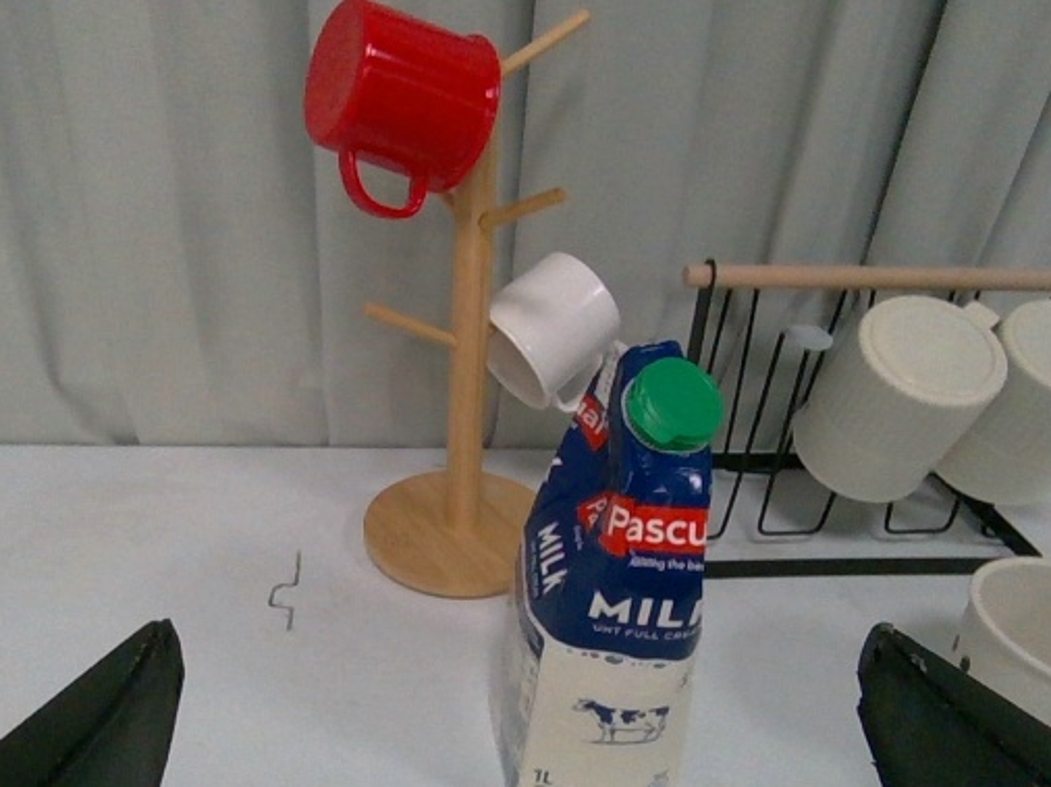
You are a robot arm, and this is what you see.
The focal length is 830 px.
After a 90-degree counterclockwise rotation of the image, is the cup positioned below or above the red mug?
above
In a right-to-left scan of the image, is the cup met before or after the midpoint?
before
